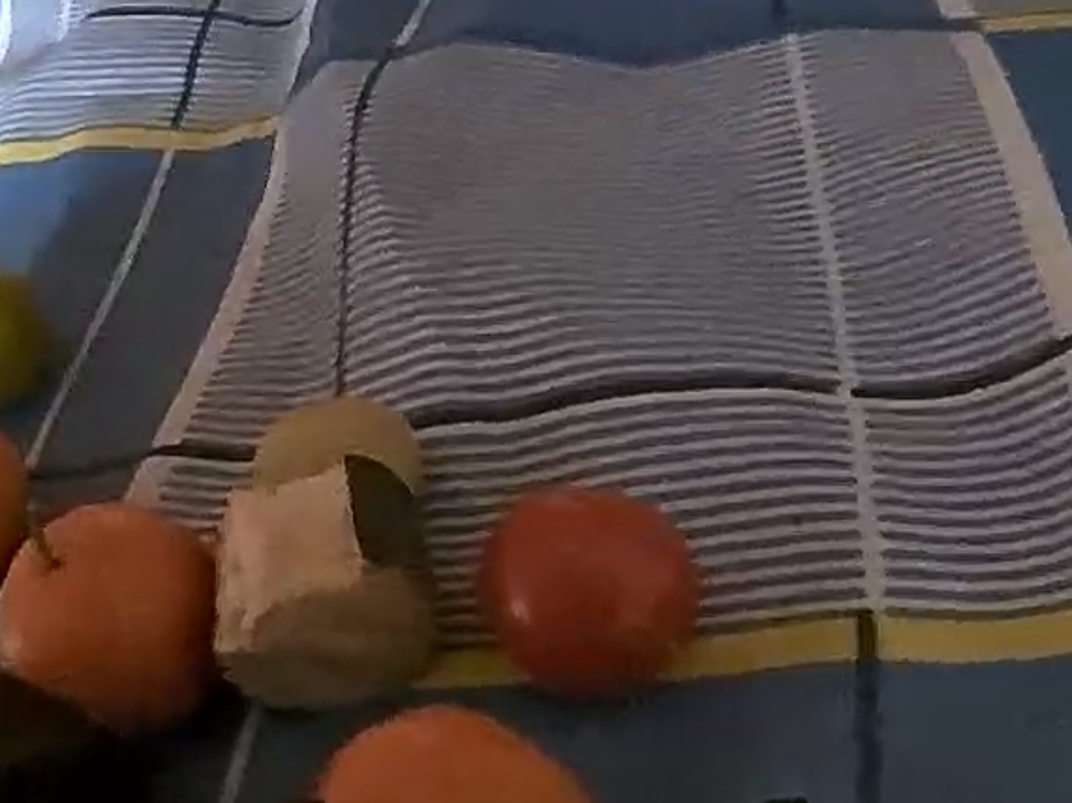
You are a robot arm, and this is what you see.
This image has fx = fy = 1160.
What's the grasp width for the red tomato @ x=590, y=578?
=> 1.2 inches
